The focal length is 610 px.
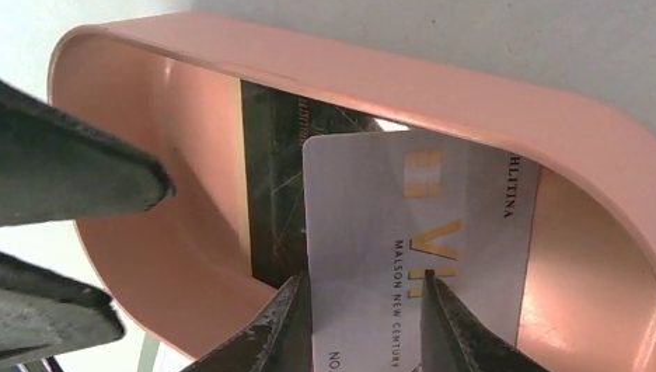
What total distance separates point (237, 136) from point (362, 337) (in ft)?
0.282

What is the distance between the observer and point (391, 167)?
0.128 meters

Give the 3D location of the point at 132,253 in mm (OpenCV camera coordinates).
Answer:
(-70, 24, 222)

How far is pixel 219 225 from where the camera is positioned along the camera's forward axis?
22.4 cm

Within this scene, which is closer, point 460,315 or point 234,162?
point 460,315

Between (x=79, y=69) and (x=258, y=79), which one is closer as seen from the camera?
(x=258, y=79)

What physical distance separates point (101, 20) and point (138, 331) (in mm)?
155

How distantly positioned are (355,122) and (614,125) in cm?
7.0

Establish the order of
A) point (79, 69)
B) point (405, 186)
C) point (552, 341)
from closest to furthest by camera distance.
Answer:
point (405, 186)
point (552, 341)
point (79, 69)

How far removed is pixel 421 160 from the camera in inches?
5.13

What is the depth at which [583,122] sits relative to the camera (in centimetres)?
11.3

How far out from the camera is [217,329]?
0.215 m

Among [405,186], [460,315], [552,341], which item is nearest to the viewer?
[460,315]

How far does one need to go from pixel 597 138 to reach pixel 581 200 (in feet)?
0.101

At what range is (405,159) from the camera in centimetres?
12.9

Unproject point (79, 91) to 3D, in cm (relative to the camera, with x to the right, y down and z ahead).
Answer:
(-7.8, -2.9, 19.9)

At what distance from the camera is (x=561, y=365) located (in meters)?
0.151

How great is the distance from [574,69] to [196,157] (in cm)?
13.5

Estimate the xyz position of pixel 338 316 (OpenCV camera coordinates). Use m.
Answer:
(0.003, 0.031, 0.141)

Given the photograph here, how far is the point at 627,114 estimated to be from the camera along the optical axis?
12.5 cm

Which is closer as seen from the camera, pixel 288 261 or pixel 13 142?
pixel 13 142

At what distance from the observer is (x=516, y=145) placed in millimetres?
95

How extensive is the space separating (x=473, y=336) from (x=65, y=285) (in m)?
0.076
